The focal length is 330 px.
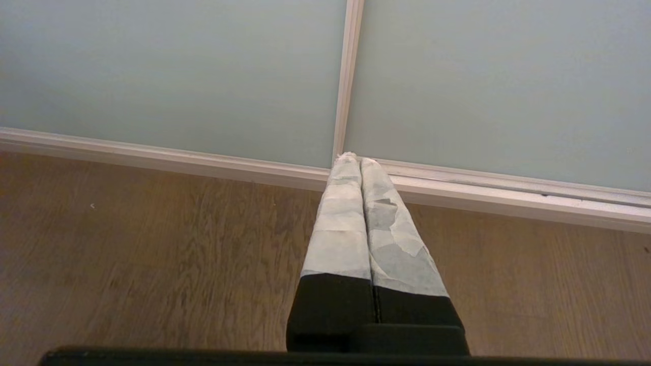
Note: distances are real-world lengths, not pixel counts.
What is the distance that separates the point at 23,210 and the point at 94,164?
171 mm

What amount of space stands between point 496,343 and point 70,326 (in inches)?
31.55

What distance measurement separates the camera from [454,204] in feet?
2.40

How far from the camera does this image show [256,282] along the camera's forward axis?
0.65 m

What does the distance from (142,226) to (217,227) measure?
16.3 centimetres

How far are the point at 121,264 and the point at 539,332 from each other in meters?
0.84

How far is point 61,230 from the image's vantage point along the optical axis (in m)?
0.70

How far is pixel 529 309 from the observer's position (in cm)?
64.5

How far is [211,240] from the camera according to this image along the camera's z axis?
2.256 ft

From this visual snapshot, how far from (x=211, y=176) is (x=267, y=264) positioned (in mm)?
247

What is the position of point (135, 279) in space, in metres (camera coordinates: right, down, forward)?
(-0.380, 0.189, 0.650)

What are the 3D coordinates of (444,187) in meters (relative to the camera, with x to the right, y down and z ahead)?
(0.264, 0.006, 0.727)

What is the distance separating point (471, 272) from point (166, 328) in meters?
0.61

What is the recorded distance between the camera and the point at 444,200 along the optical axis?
2.400 feet

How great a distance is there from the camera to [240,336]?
607 mm

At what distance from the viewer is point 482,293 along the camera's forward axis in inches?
26.00

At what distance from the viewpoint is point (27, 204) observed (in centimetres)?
74.3

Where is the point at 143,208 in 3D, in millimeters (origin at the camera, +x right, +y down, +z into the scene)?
(-404, 52, 721)
